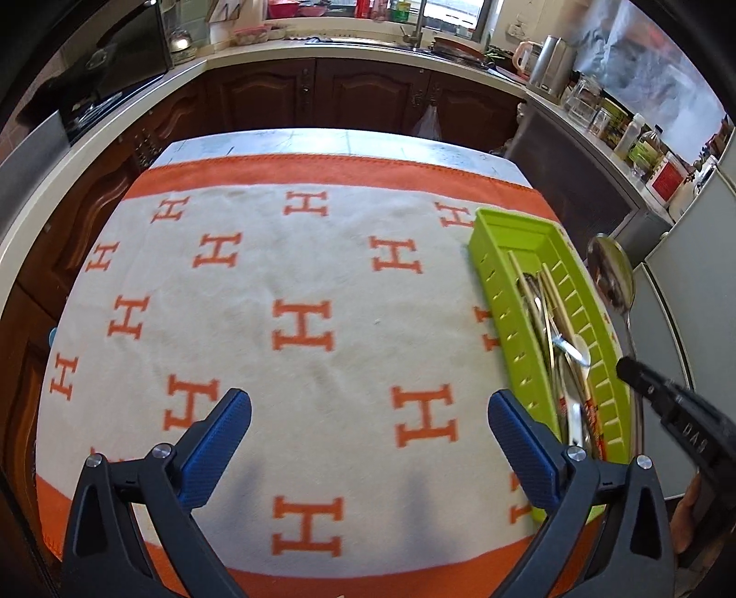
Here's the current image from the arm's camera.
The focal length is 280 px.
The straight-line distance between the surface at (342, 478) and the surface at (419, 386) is 8.8 cm.
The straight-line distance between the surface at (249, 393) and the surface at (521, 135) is 111.0 cm.
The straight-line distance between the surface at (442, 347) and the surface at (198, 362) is 19.7 cm.
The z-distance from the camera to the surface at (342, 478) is 16.6 cm.
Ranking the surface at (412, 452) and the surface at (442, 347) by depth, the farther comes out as the surface at (442, 347).
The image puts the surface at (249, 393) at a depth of 18.6 cm.
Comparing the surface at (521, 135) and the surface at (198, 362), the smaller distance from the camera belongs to the surface at (198, 362).
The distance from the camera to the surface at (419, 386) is 20.6 cm.
